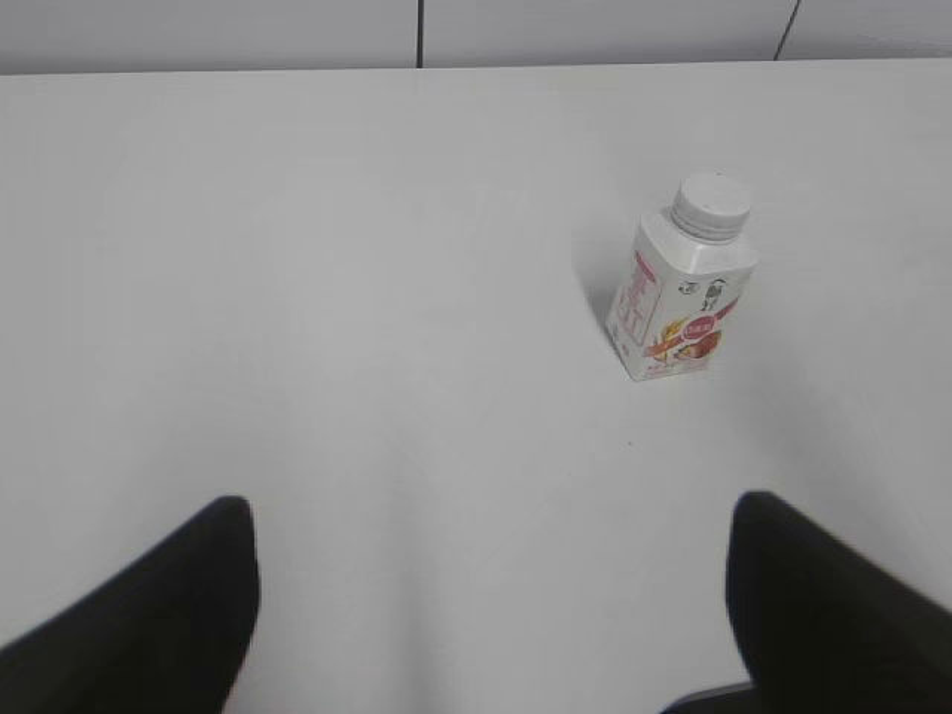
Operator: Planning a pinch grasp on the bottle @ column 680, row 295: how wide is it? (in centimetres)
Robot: Around 5.6 cm across.
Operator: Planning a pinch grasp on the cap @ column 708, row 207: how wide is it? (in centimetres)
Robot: Around 3.4 cm across.
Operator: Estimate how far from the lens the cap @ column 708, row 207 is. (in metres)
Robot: It's roughly 0.339 m from the lens.
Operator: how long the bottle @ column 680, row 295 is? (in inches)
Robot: Approximately 4.6 in.
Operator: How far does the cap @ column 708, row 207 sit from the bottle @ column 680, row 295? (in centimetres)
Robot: The distance is about 4.5 cm.
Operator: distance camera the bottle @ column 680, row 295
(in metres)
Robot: 0.360 m or so.
